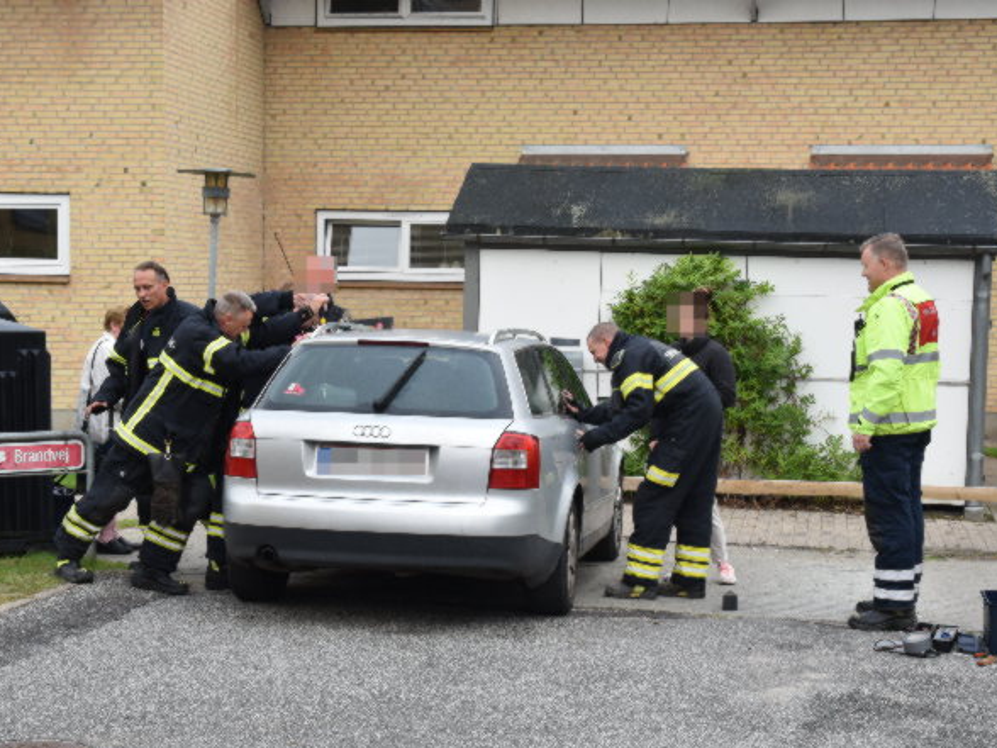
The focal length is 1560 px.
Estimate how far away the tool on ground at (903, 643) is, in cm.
760.2
